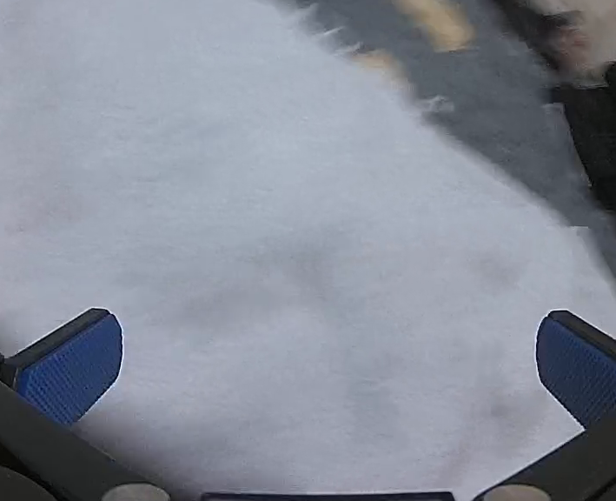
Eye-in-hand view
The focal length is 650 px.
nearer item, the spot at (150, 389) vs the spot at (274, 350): The spot at (150, 389).
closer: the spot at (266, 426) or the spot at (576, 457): The spot at (576, 457).
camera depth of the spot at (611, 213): 0.888 meters.
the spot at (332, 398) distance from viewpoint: 0.233 meters.
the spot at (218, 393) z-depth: 0.205 meters.
